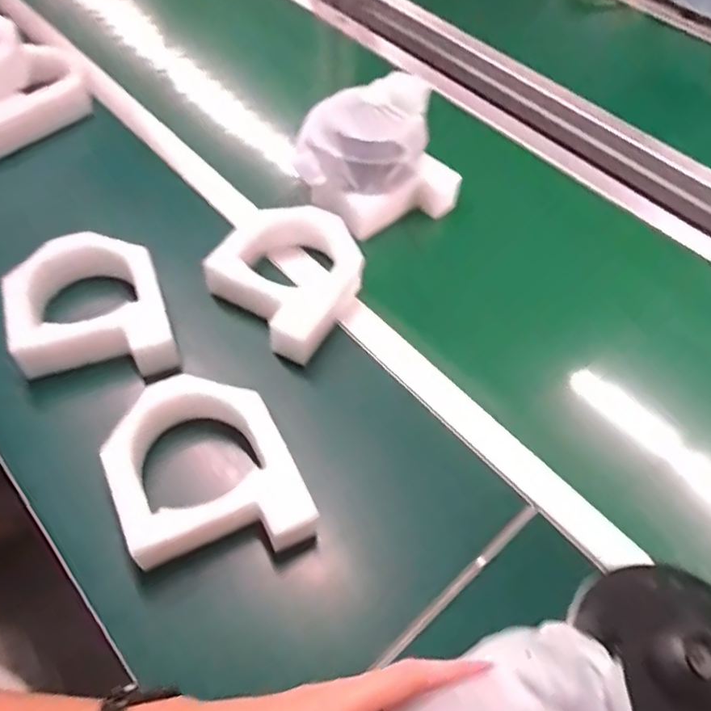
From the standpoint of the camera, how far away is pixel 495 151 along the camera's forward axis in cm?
81.1

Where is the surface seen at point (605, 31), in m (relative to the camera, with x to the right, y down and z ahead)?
(0.554, -0.717, 1.291)

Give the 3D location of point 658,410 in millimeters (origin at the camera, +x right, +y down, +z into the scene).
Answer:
(713, 129, 1367)

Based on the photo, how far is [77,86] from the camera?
2.450 ft

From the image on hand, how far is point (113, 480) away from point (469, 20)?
1.346 meters

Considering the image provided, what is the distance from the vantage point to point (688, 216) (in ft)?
3.339

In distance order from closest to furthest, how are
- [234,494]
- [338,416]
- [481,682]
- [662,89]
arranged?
[481,682]
[234,494]
[338,416]
[662,89]

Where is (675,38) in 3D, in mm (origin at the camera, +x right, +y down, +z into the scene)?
(698, -691, 1272)

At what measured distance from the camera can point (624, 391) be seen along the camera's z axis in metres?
1.384

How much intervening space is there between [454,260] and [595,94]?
2.631ft

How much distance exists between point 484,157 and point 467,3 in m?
0.740

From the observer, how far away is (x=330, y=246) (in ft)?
2.113

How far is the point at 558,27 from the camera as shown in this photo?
1299mm

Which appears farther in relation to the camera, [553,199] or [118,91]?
[553,199]

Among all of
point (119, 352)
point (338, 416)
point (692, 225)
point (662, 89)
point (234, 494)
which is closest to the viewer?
point (234, 494)

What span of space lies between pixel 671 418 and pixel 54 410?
131.1 centimetres

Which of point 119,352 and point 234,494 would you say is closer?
point 234,494

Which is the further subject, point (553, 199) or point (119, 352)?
point (553, 199)

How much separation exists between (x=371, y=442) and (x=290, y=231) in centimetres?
25.4

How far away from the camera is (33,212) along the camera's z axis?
2.451 feet

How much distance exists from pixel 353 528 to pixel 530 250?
0.549m

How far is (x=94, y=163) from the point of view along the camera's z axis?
748 mm

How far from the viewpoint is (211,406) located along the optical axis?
509 millimetres
